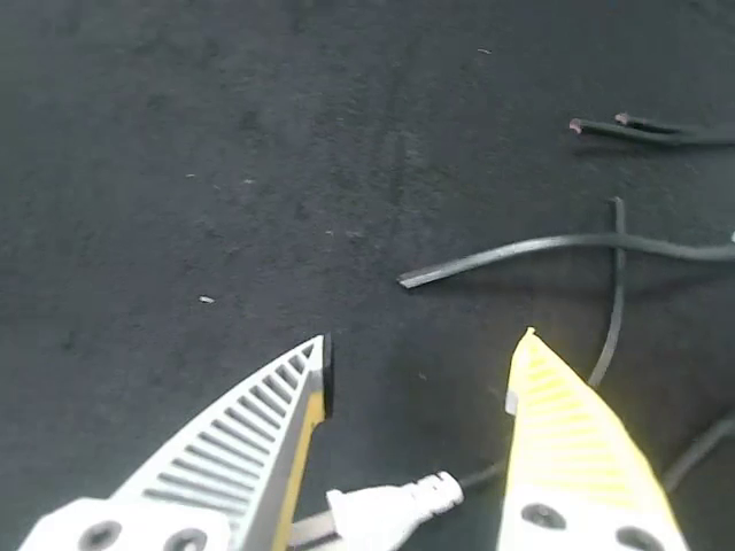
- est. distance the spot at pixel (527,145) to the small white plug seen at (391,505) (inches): 5.7
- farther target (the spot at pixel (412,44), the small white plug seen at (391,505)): spot at pixel (412,44)
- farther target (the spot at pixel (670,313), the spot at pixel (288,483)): spot at pixel (670,313)
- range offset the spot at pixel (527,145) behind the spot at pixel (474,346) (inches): 1.1
